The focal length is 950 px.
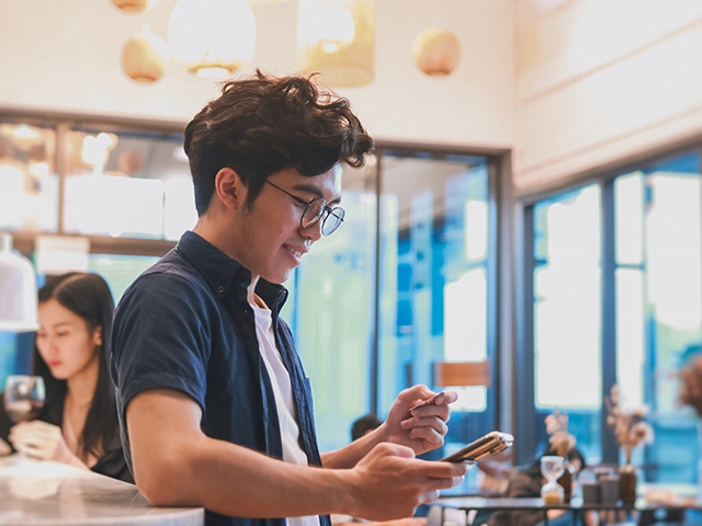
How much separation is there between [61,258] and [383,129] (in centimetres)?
180

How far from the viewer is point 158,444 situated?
39.4 inches

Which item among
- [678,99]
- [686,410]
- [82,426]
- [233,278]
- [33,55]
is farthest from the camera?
[33,55]

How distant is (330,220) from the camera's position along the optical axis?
142cm

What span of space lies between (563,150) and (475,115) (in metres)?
0.58

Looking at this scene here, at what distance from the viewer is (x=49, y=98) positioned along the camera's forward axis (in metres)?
4.66

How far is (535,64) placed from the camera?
5.24m

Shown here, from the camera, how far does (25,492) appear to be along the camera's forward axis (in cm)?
97

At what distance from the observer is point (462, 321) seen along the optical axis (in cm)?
538

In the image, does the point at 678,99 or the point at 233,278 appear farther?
the point at 678,99

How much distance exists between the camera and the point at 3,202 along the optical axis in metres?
4.68

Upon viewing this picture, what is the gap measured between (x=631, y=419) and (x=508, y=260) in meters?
1.60

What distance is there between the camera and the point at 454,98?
5.25m

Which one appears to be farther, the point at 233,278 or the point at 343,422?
the point at 343,422

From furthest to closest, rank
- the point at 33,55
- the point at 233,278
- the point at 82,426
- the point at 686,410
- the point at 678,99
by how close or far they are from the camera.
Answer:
1. the point at 33,55
2. the point at 678,99
3. the point at 82,426
4. the point at 233,278
5. the point at 686,410

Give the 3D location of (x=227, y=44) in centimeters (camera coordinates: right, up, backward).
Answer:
(-40, 71, -308)

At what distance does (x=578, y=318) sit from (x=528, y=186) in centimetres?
78

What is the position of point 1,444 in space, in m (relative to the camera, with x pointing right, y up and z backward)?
(-0.60, -0.31, -1.62)

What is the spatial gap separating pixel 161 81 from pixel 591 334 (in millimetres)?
2534

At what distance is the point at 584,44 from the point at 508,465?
230cm

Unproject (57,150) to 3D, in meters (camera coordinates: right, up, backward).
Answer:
(-1.48, 0.57, -4.77)

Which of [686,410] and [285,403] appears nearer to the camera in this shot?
[686,410]

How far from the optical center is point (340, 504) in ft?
3.52
